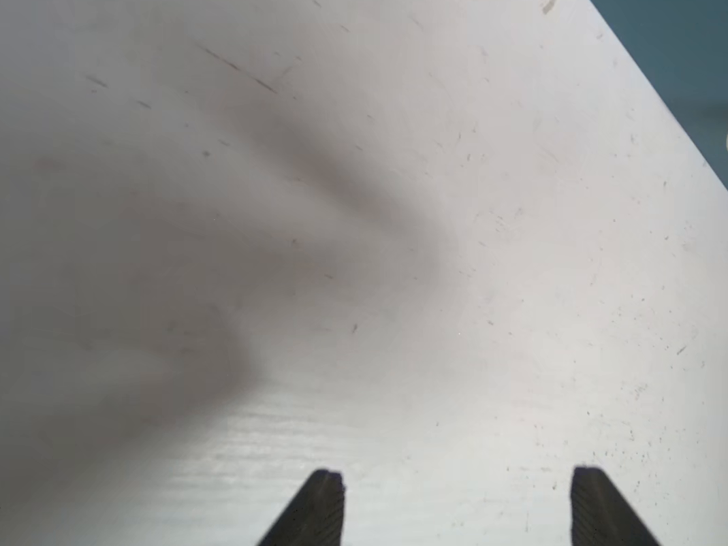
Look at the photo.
Looking at this photo, is the spot at 501,239 or the spot at 699,215 farther from where the picture was taken? Use a full sentence. -> Given the spot at 501,239 and the spot at 699,215, the farther one from the lens is the spot at 699,215.
How far does the camera sit from the spot at 653,489? Give it in cm. Use a full sentence. -> Looking through the camera, the spot at 653,489 is about 23.6 cm away.
Between the spot at 288,310 and the spot at 588,537, which is nearer the lens? Use a full sentence. -> Comparing the spot at 588,537 and the spot at 288,310, the smaller distance from the camera belongs to the spot at 588,537.
Tell me the distance between the spot at 130,427 and the spot at 699,215. Give it in cm. Use a full sentence. -> The Euclidean distance from the spot at 130,427 to the spot at 699,215 measures 25.5 cm.
The spot at 239,303 — depth? Give it in cm. Use a full sentence. -> From where the picture was taken, the spot at 239,303 is about 11.7 cm away.
depth from camera for the spot at 130,427
Give it in cm. Use a full sentence. -> The camera is separated from the spot at 130,427 by 11.2 cm.
